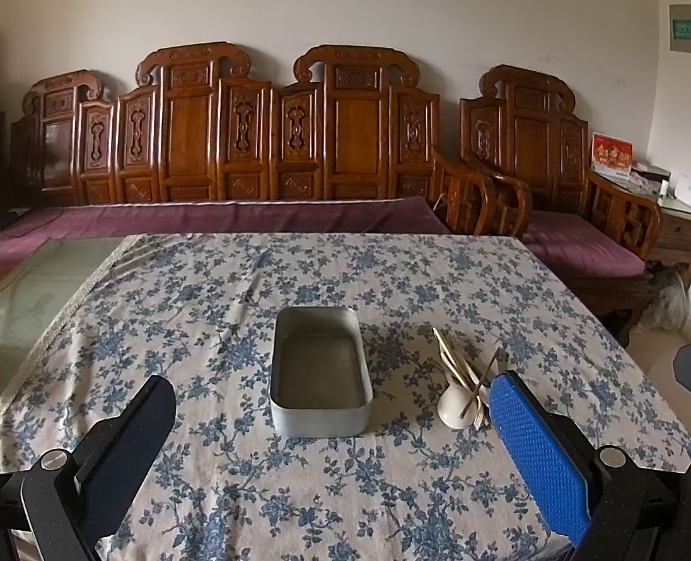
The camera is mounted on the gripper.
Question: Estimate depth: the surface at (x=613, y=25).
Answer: 132 centimetres.

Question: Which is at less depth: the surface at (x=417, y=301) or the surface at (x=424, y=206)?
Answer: The surface at (x=417, y=301).

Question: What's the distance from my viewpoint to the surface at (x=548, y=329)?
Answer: 65 centimetres.

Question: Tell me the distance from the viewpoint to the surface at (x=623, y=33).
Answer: 133 centimetres.

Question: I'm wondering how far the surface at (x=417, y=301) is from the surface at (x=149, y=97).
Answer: 143 centimetres.

